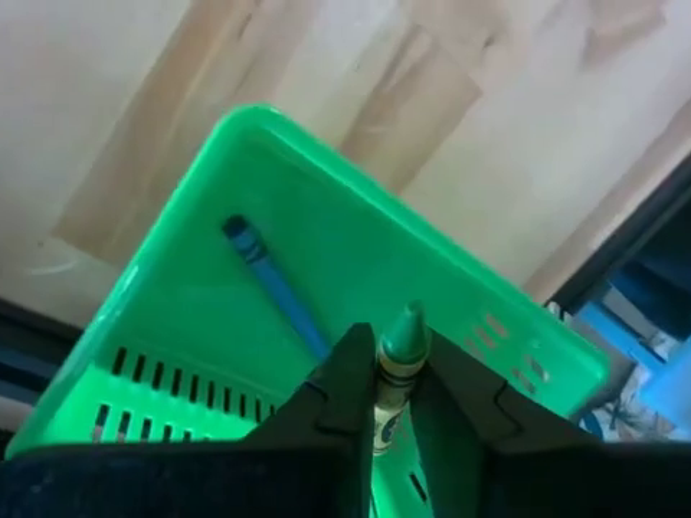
Find a green crayon and give the pixel.
<395, 370>
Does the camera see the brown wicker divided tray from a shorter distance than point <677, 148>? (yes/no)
Brown wicker divided tray not found
